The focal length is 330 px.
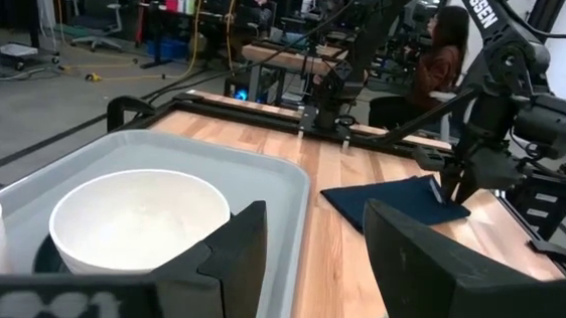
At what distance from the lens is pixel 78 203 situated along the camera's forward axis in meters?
0.300

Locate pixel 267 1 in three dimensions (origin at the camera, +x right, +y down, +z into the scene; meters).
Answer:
(-0.167, -1.707, 3.519)

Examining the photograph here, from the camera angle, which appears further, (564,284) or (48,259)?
(48,259)

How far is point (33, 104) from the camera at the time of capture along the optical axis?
2785 millimetres

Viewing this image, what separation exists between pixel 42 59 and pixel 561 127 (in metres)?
4.731

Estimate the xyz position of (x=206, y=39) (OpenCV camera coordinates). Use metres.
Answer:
(-1.076, -1.693, 4.632)

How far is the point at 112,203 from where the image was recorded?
0.334 metres

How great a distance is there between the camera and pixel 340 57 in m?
0.723

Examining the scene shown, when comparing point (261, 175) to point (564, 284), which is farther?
point (261, 175)

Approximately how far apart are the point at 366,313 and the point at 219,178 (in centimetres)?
30.1

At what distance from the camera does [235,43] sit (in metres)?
3.811

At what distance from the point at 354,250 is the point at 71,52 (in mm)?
5210

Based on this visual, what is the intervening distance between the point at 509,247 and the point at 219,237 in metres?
0.562

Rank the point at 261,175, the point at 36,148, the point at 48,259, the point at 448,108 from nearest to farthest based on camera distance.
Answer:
the point at 48,259
the point at 261,175
the point at 448,108
the point at 36,148

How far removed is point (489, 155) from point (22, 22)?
16.661 ft

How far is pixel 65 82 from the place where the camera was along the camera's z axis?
3.420 m

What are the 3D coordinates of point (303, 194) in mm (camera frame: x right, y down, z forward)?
(32, 54, 495)

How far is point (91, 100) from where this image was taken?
10.171 ft

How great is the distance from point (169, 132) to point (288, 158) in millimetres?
249

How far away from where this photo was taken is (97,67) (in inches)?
157.36

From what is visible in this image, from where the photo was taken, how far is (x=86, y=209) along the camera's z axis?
1.008 feet

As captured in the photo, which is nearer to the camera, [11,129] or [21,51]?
[11,129]

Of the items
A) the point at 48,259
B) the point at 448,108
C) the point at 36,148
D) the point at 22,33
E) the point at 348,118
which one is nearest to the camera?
the point at 48,259
